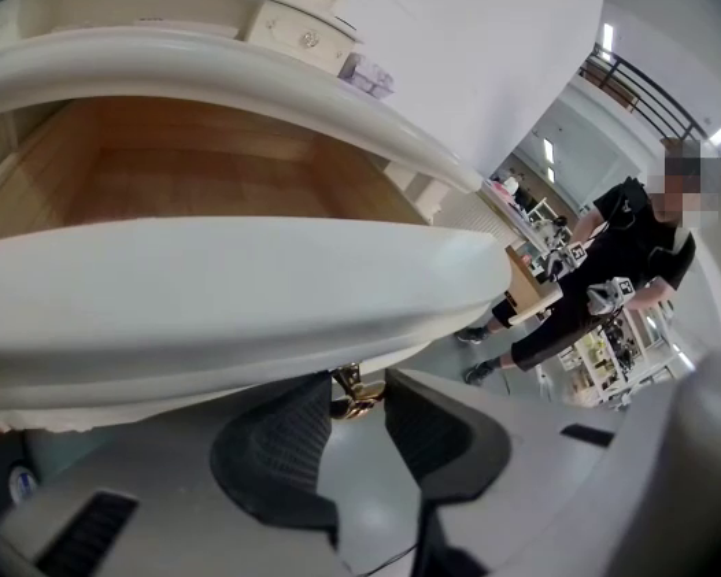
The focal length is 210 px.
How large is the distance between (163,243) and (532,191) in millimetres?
7314

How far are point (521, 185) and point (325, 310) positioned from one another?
7.25 metres

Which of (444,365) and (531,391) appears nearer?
(444,365)

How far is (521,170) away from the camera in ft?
15.08

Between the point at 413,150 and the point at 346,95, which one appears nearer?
the point at 346,95

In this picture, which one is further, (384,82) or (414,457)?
(384,82)

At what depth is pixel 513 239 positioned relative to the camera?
637 mm

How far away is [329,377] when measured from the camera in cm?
9.6

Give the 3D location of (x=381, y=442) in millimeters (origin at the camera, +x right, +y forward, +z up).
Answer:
(89, 746, -629)

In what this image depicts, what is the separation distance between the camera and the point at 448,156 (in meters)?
0.17

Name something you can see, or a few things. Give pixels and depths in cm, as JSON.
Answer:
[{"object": "small brass drawer handle", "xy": [357, 396], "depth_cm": 10.0}]

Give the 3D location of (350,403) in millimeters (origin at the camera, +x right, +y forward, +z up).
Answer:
(-5, 99, -59)

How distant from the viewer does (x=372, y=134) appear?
112 mm

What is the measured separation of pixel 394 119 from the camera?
0.368 ft

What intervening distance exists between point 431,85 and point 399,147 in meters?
0.66

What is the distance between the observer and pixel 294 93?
0.238ft

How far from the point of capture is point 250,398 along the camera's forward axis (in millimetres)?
66

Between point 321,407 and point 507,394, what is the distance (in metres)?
1.78
